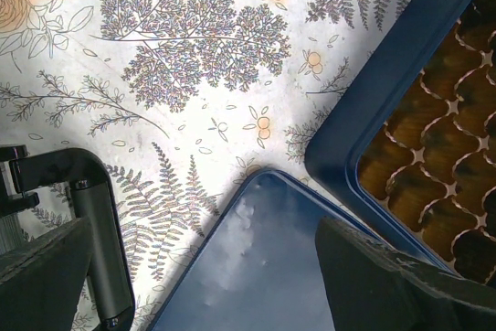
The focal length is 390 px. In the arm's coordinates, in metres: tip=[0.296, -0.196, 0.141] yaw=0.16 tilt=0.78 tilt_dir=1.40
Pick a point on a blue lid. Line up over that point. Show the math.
Blue lid: at (252, 294)
Where the gripper would land: (151, 179)
Error right in the image: about 0.079 m
Error up in the image: about -0.097 m
Image right, in the arm's axes = (cos(yaw), sin(yaw)) = (cos(0.16), sin(0.16)) = (0.987, 0.159)
Image up, in the arm's axes = (-sin(yaw), cos(yaw)) = (-0.159, 0.987)
Move = error right * image right + error up * image up = 0.079 * (0.987, 0.159) + (-0.097) * (-0.159, 0.987) = (0.093, -0.083) m
New position = tip + move = (0.296, -0.196) + (0.093, -0.083) = (0.389, -0.279) m
Length of the move = sqrt(0.093^2 + (-0.083)^2) = 0.125 m
Lined up already (within 0.02 m)? 0.125 >= 0.02, so no
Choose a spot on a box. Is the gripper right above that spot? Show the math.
Box: at (347, 106)
Where the gripper would land: (151, 179)
Error right in the image: about 0.142 m
Error up in the image: about 0.051 m
Image right, in the arm's axes = (cos(yaw), sin(yaw)) = (cos(0.16), sin(0.16)) = (0.987, 0.159)
Image up, in the arm's axes = (-sin(yaw), cos(yaw)) = (-0.159, 0.987)
Move = error right * image right + error up * image up = 0.142 * (0.987, 0.159) + 0.051 * (-0.159, 0.987) = (0.132, 0.073) m
New position = tip + move = (0.296, -0.196) + (0.132, 0.073) = (0.428, -0.123) m
Length of the move = sqrt(0.132^2 + 0.073^2) = 0.151 m
Lined up (within 0.02 m)? 0.151 >= 0.02, so no
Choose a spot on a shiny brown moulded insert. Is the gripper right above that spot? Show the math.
Shiny brown moulded insert: at (480, 138)
Where the gripper would land: (151, 179)
Error right in the image: about 0.241 m
Error up in the image: about 0.028 m
Image right, in the arm's axes = (cos(yaw), sin(yaw)) = (cos(0.16), sin(0.16)) = (0.987, 0.159)
Image up, in the arm's axes = (-sin(yaw), cos(yaw)) = (-0.159, 0.987)
Move = error right * image right + error up * image up = 0.241 * (0.987, 0.159) + 0.028 * (-0.159, 0.987) = (0.233, 0.066) m
New position = tip + move = (0.296, -0.196) + (0.233, 0.066) = (0.529, -0.130) m
Length of the move = sqrt(0.233^2 + 0.066^2) = 0.242 m
Lined up (within 0.02 m)? 0.242 >= 0.02, so no
